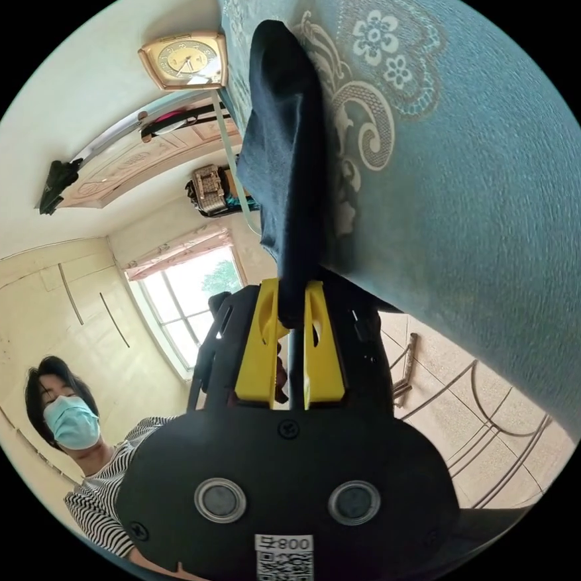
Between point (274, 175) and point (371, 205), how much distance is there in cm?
20.7

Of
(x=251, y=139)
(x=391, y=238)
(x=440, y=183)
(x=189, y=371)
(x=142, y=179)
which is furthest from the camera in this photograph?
(x=189, y=371)

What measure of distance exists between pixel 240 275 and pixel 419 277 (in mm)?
3838

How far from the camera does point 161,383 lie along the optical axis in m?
3.62

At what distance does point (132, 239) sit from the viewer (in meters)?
2.96

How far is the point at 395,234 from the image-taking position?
11.4 cm

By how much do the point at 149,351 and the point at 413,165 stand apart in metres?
5.18

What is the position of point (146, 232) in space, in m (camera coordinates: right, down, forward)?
(-2.899, -1.143, 2.985)

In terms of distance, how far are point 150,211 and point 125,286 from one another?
186.0cm

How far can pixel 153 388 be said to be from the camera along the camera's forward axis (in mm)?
3268

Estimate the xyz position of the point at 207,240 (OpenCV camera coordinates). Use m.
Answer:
(-1.608, -0.969, 3.327)

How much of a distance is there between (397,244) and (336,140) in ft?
0.37

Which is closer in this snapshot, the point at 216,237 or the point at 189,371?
the point at 216,237

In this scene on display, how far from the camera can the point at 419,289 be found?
103 millimetres

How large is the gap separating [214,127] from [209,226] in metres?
2.08

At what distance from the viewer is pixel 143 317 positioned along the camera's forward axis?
3.62m

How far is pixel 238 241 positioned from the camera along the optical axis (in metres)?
3.49

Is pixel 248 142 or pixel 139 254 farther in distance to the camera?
pixel 139 254

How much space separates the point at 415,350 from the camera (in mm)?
1055

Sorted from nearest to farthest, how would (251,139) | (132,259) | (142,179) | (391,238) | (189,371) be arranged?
(391,238)
(251,139)
(142,179)
(132,259)
(189,371)

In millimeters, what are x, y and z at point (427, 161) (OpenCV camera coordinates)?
(73, -68, 67)

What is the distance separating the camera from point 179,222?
10.077 feet

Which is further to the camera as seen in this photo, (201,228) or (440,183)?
(201,228)
